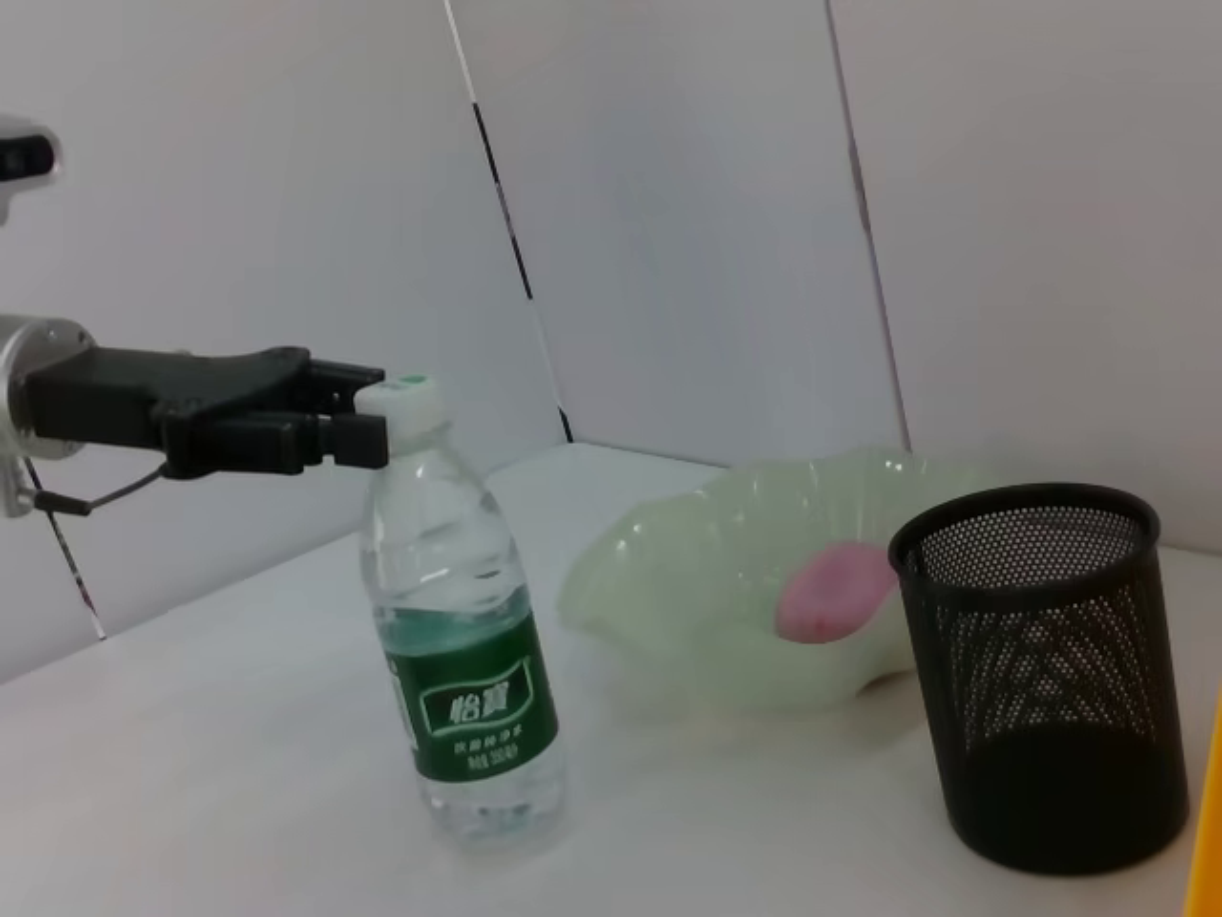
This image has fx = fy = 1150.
<question>If you stood in front of the camera facing into its lens, which hand would be on the side of the white cap at pixel (409, 402): right or left?</question>
<answer>right</answer>
<question>If this photo were mirrored left to right, would the pen holder at pixel (1033, 587) end up on the left half?</question>
<answer>yes</answer>
<question>Which of the image's two halves, left or right, should you print if you want the pen holder at pixel (1033, 587) out of the print?</question>
<answer>left</answer>
<question>If the photo were mistakenly rotated 180 degrees and then flipped left-to-right, which side of centre would the white cap at pixel (409, 402) be on, right or left?</question>
<answer>left</answer>
